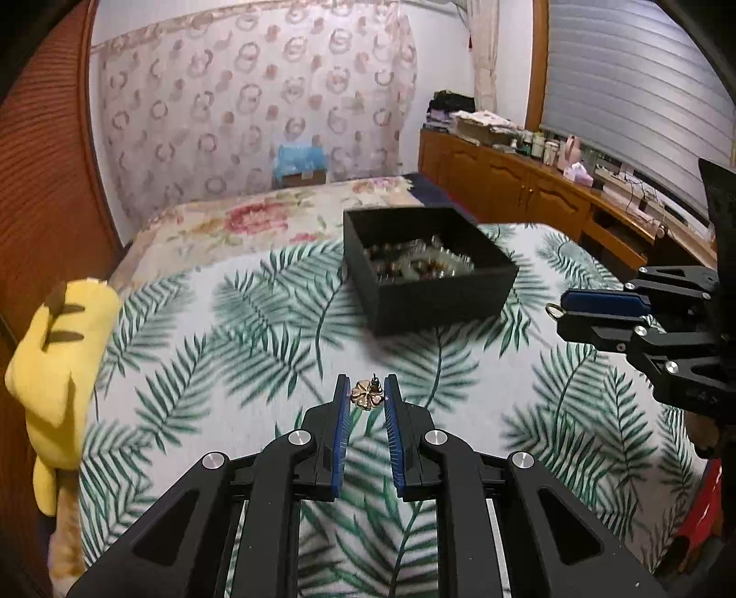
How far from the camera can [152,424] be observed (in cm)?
15.6

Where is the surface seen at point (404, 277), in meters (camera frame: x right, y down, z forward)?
(0.031, -0.031, 0.240)

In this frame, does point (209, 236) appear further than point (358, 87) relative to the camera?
No

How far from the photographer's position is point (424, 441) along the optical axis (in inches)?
3.00

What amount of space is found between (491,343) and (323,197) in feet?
3.792

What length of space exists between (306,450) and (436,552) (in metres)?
0.117

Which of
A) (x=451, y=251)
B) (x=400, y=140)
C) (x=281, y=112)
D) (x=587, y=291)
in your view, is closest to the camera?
(x=587, y=291)

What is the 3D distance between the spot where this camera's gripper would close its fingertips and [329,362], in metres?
0.085

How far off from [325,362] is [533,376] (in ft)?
0.561

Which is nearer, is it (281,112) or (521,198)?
(521,198)

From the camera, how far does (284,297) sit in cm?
26.1

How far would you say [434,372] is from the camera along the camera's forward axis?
207 mm

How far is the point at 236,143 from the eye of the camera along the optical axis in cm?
153.8

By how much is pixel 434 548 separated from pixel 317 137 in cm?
219.3

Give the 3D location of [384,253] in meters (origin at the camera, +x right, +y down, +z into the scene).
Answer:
(0.018, -0.066, 0.307)

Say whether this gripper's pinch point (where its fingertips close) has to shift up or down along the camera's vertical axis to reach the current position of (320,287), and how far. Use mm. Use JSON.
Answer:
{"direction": "up", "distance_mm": 60}

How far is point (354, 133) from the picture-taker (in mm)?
1795

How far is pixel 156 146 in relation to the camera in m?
1.266

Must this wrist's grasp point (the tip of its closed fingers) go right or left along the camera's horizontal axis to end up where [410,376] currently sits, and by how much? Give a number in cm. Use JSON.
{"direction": "right", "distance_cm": 3.1}

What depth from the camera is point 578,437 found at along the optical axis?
0.520 feet

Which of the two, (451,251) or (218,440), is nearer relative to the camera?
(218,440)

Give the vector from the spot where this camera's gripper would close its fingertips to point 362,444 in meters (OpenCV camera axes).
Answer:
(-0.003, 0.047, 0.035)

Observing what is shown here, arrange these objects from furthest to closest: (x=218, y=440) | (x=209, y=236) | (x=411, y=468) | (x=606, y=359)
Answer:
(x=209, y=236), (x=606, y=359), (x=218, y=440), (x=411, y=468)

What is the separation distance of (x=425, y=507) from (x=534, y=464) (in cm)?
10.3

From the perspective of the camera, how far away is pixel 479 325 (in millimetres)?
244

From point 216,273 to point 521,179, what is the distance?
1580 mm

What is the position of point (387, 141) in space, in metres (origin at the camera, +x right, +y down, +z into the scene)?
(0.151, -1.320, 1.889)
